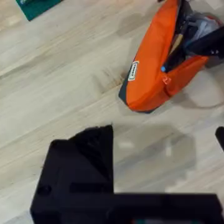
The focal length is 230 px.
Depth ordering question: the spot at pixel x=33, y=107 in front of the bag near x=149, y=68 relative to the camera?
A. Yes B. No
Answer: B.
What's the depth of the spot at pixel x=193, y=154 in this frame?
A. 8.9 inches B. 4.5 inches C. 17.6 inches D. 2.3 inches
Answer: C.
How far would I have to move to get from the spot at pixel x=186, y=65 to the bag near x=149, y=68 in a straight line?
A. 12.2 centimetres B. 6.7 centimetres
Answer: B.
